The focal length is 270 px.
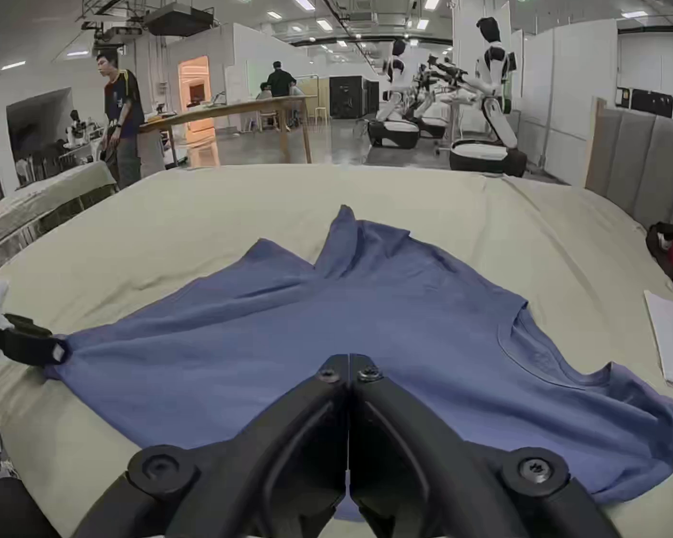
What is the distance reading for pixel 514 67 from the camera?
4.984 ft

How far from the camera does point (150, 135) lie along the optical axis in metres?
2.151

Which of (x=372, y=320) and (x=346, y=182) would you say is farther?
(x=346, y=182)

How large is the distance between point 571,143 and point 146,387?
10.752 ft

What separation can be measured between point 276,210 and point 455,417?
1.814 ft

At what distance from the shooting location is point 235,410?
8.58 inches

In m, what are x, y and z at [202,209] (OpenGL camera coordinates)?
(-0.360, 0.152, -0.660)

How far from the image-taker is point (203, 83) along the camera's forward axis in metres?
5.635

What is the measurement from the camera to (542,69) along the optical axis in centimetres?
194.1

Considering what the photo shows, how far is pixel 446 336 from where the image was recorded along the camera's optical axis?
0.270 meters

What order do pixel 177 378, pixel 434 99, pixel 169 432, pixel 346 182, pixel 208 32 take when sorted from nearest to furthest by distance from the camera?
pixel 169 432
pixel 177 378
pixel 346 182
pixel 434 99
pixel 208 32

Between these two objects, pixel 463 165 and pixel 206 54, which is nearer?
pixel 463 165

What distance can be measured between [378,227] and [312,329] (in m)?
0.222

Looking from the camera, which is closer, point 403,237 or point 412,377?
point 412,377

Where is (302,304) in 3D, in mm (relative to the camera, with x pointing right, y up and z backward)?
(-41, -44, -333)

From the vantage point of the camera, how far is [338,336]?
28.9 cm

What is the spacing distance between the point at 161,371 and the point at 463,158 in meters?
2.429

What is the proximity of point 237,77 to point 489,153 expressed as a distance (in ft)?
7.009

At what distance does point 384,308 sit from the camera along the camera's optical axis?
0.321 m

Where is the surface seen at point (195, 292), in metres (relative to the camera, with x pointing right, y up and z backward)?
(-0.201, -0.037, -0.358)

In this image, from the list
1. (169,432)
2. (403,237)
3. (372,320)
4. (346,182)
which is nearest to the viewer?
(169,432)

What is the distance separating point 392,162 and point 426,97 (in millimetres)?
2247

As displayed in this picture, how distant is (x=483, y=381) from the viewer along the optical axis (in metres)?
0.214
